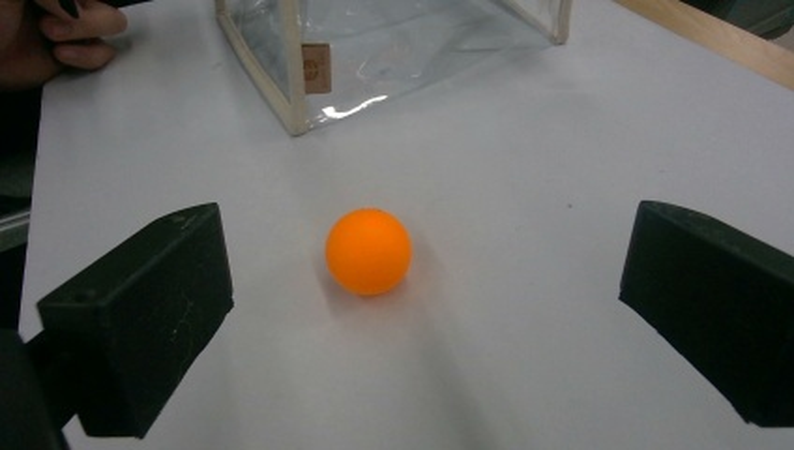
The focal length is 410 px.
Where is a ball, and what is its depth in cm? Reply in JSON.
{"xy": [369, 254], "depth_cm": 17.6}
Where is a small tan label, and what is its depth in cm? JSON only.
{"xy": [315, 70], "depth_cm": 25.1}
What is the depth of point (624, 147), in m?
0.258
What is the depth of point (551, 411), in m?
0.163
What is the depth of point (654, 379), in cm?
16.9
